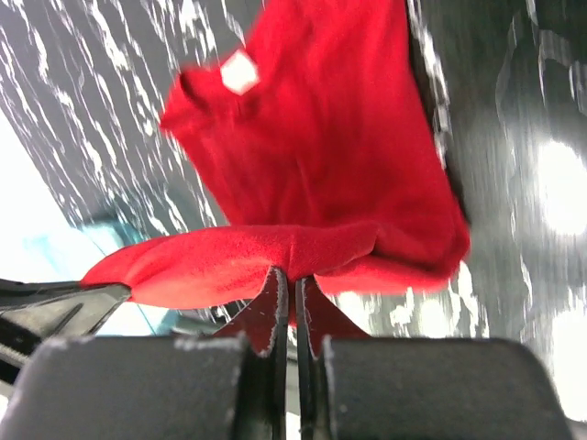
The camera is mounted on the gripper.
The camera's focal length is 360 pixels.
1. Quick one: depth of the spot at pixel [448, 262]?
Approx. 26.1 centimetres.
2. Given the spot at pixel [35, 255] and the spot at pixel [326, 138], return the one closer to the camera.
The spot at pixel [326, 138].
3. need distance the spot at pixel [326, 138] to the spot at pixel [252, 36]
Approx. 10.0 centimetres.
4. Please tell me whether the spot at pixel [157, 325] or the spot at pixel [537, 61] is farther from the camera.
The spot at pixel [157, 325].
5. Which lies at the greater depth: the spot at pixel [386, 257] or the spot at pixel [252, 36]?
The spot at pixel [252, 36].
